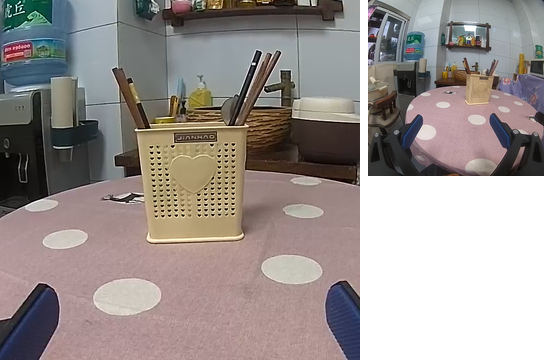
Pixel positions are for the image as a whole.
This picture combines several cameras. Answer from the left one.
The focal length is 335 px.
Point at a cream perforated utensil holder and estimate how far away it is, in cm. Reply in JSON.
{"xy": [195, 182], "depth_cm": 43.0}
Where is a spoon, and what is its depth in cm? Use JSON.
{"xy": [231, 107], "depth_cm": 44.4}
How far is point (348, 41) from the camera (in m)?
1.177
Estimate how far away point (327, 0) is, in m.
1.112
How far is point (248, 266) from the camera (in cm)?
38.3
